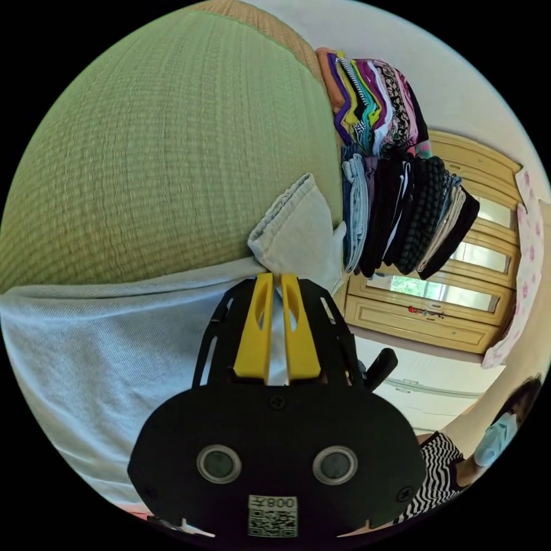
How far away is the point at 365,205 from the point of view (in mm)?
473

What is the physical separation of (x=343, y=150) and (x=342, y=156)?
3.7cm

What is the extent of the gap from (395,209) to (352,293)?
1.219 meters

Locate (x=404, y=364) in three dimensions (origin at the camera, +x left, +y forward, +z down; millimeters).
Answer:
(-1272, 1207, 848)

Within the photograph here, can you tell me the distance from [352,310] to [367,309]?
18.0 cm

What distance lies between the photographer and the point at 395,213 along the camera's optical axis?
0.435 m

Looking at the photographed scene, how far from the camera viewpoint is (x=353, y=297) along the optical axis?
1.536m

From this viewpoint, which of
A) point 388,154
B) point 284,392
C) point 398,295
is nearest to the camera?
point 284,392

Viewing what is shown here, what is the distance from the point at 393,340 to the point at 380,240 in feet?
4.517

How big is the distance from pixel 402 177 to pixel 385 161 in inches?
3.11

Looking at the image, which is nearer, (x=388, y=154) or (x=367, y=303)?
(x=388, y=154)

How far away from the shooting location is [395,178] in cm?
37.9

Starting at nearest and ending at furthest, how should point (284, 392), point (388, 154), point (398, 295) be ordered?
point (284, 392) → point (388, 154) → point (398, 295)

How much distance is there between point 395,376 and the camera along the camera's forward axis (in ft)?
4.303

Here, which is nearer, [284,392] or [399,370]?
[284,392]

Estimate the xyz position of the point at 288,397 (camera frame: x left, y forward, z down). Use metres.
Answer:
(-0.003, 0.049, 0.042)

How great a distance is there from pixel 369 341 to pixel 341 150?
1663 millimetres

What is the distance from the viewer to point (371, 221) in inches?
19.43

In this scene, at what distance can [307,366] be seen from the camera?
0.212 feet

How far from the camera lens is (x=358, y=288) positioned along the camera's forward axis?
1471 mm

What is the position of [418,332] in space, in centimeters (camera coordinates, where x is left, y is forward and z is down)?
(-129.6, 111.2, 48.2)

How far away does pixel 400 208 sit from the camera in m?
0.413

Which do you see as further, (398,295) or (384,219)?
(398,295)
